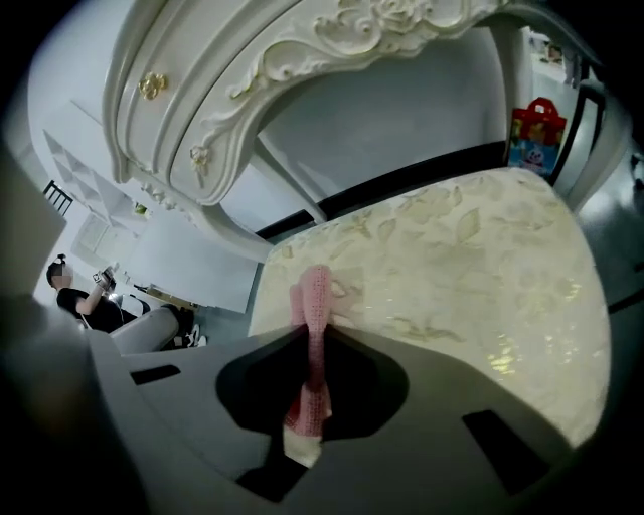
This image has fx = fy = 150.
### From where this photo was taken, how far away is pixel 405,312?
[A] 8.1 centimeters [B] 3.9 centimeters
[A]

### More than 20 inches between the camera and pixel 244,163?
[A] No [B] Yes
[A]

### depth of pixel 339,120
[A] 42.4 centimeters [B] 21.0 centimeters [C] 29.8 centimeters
[A]

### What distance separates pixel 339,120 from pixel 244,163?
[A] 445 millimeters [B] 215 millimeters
[A]

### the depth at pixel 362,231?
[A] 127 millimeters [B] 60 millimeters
[A]

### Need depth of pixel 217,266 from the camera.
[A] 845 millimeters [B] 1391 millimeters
[A]

